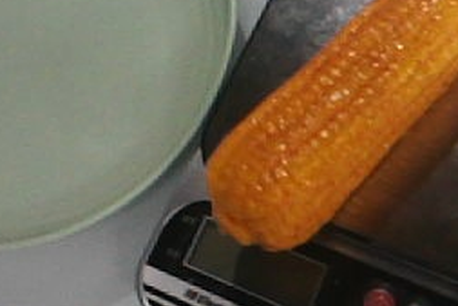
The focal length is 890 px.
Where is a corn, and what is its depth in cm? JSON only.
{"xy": [283, 172], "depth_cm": 30.2}
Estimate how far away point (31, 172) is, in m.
0.40
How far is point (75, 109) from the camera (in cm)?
40.6
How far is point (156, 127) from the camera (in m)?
0.39
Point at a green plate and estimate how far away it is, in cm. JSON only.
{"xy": [29, 51], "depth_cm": 42.2}
